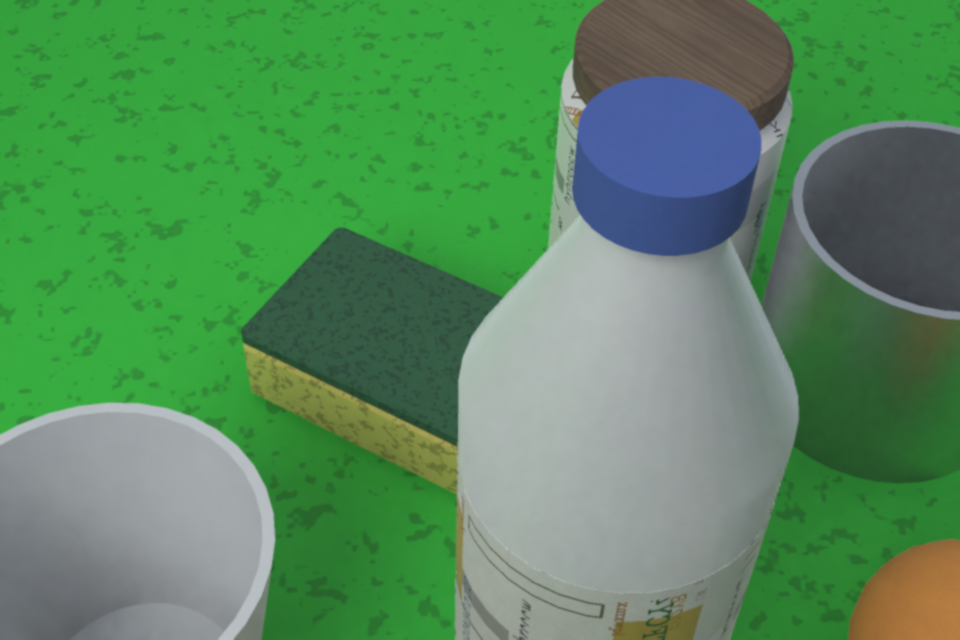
* **depth to pixel (824,34):** 600 millimeters
* **depth to pixel (906,345):** 390 millimeters
* **depth to the bottle at (627,393):** 235 millimeters
